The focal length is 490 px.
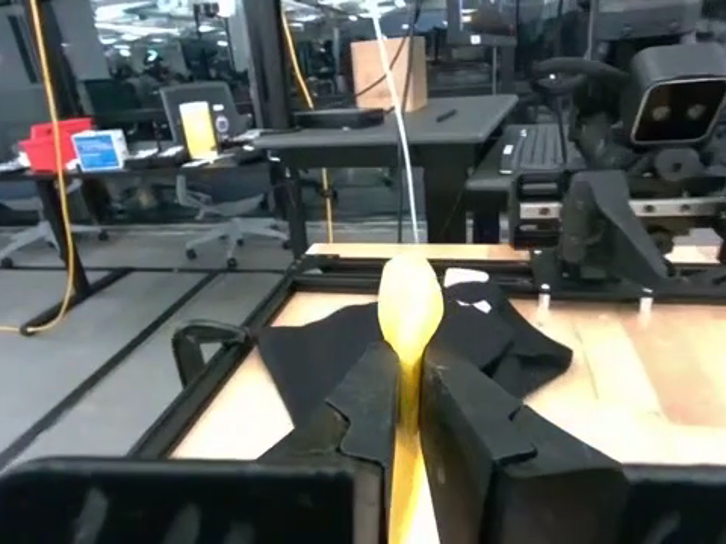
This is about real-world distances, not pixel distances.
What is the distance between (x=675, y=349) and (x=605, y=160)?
25.0 cm

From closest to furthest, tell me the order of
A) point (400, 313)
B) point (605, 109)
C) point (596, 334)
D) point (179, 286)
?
point (400, 313) < point (605, 109) < point (596, 334) < point (179, 286)

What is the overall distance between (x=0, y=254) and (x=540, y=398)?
3976 millimetres

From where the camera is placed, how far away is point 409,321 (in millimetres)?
100

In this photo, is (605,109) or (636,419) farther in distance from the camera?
(636,419)

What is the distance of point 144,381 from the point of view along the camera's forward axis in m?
1.919

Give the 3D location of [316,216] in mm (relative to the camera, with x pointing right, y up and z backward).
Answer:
(-262, 312, -2782)

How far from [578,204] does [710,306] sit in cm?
36.6

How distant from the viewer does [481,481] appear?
0.203 ft

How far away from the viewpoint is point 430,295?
0.339 feet

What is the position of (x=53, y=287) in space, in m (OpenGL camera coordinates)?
(-1.815, -0.094, -2.844)

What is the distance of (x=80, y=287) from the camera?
2726mm

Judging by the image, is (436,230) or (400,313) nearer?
(400,313)

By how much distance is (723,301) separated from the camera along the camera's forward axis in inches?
20.94

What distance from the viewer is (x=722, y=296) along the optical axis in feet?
1.748

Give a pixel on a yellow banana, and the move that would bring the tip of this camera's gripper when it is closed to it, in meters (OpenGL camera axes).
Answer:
(407, 325), offset (-0.001, 0.009, 0.009)

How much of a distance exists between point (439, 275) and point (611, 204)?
0.340 m

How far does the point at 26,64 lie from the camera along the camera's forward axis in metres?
3.575
